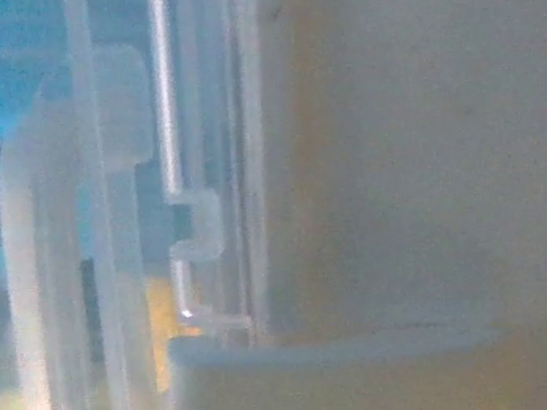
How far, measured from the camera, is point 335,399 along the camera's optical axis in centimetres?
8.2

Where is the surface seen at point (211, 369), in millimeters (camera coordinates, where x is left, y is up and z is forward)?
(8, -23, 85)

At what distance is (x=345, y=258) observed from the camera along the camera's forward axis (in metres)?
0.091

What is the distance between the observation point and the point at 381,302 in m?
0.091

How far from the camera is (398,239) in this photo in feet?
0.294

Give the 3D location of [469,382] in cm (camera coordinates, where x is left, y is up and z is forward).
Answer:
(-2.8, -2.5, 8.3)

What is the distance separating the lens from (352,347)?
0.274ft

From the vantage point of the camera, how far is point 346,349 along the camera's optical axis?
0.273 feet

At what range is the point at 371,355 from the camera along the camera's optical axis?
8.1 centimetres

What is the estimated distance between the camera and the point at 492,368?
8.4cm

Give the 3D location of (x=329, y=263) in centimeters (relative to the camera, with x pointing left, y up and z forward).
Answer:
(-0.9, -0.9, 9.2)

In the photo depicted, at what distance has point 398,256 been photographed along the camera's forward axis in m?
0.090
